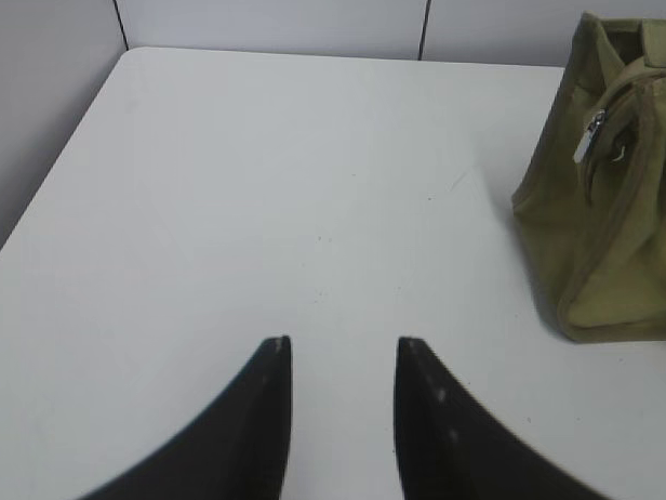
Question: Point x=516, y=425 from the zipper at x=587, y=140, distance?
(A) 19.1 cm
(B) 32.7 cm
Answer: A

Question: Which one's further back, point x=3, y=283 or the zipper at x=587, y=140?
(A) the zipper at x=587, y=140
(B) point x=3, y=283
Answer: B

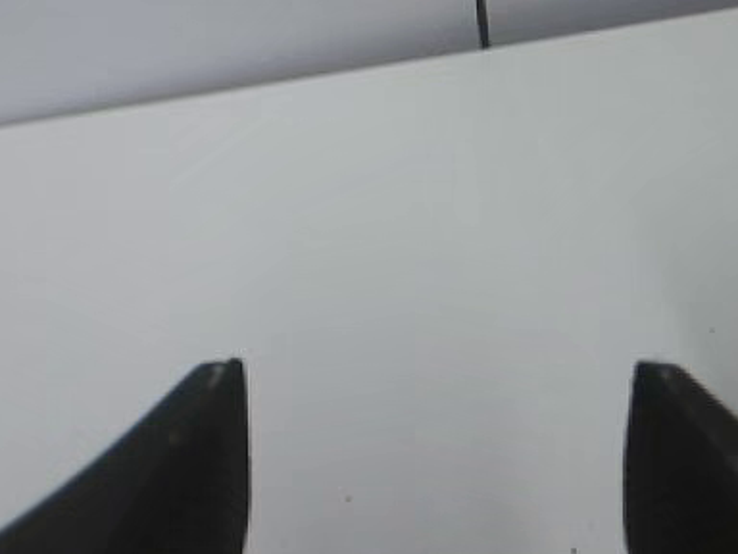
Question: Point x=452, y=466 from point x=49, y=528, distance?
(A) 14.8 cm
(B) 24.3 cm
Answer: B

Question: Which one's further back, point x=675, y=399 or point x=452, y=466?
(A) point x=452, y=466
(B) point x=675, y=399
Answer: A

